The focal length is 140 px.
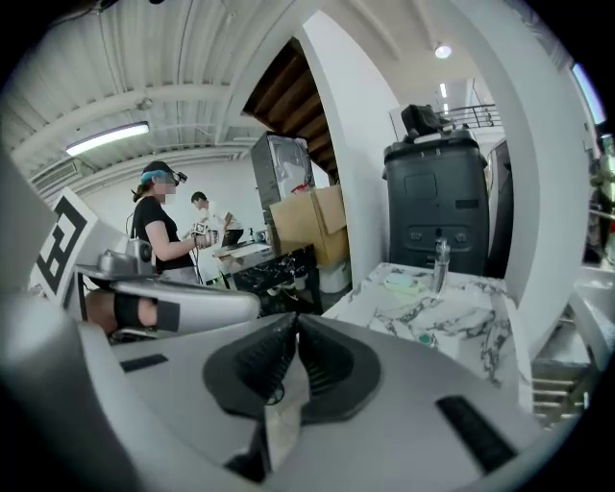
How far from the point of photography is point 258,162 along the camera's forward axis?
158.8 cm

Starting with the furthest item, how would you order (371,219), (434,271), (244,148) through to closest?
1. (244,148)
2. (371,219)
3. (434,271)

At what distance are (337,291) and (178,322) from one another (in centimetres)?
130.3

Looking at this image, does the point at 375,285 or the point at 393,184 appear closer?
the point at 375,285

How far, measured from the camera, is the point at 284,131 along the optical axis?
6.314ft

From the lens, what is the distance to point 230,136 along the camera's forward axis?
2.076m

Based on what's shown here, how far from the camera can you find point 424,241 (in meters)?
0.621

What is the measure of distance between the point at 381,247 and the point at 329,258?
0.465 meters

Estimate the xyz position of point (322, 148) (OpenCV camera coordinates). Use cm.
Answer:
(36.1, -166.6, 220.5)

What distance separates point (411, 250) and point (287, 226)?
0.808m

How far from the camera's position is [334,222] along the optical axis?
2.710 feet

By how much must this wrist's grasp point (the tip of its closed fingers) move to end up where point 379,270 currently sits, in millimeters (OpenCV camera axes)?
(293, 40, 385)

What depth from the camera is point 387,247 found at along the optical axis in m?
1.104

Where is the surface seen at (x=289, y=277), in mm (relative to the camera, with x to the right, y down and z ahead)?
(-64, 176, 783)

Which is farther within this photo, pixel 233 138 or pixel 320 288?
pixel 233 138

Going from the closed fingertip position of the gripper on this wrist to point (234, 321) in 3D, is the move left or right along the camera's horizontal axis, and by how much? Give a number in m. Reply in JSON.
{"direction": "left", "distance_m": 0.042}

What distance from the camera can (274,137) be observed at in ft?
4.444

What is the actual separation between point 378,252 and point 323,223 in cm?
51.0

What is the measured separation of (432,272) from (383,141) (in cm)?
130.9

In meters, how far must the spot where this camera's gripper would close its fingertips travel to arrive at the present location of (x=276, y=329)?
0.024

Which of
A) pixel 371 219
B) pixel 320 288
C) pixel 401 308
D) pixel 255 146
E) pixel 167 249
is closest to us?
pixel 401 308

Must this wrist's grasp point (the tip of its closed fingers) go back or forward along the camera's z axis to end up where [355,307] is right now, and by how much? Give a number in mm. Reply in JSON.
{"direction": "forward", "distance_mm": 266}

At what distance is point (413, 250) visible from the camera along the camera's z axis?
67.5 centimetres

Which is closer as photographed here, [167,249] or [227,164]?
[167,249]

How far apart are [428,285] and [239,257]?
3.118 ft

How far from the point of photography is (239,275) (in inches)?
24.10

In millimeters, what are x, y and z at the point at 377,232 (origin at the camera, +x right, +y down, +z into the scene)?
(544, -95, 967)
